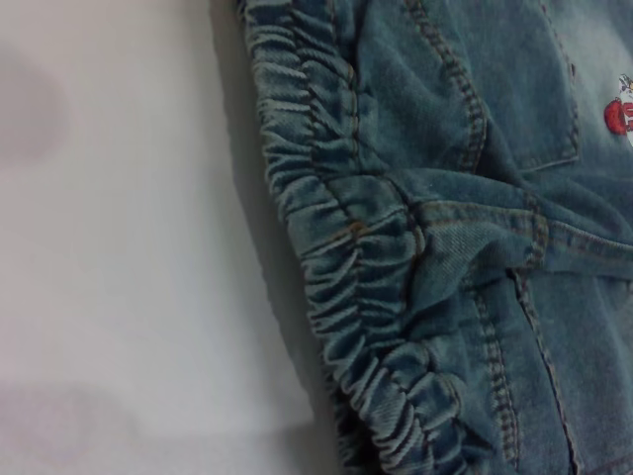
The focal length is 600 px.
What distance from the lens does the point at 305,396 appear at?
202 millimetres

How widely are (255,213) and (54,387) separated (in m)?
0.08

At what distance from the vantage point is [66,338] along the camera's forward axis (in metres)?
0.16

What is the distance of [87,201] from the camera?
0.17 meters

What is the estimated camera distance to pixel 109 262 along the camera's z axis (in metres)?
0.17

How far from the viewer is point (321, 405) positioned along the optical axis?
205 millimetres

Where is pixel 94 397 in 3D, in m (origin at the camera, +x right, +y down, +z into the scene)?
(-0.056, 0.041, 0.158)

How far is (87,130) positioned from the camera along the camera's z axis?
173mm

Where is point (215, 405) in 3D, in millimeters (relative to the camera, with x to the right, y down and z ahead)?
(-29, 49, 180)

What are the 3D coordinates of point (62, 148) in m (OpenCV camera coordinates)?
(-0.068, -0.025, 0.167)

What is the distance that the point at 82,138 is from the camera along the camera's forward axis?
17.1 centimetres

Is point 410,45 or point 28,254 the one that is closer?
point 28,254

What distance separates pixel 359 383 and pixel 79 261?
0.291 feet

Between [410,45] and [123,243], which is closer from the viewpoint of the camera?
[123,243]

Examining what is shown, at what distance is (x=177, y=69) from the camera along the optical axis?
19.8 cm

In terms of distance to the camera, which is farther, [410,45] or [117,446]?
[410,45]

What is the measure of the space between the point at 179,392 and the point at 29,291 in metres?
0.05

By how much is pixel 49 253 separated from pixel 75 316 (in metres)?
0.02

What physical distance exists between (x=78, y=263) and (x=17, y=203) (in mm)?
21

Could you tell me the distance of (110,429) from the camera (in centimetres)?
15.9

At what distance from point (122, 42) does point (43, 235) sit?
0.07 m
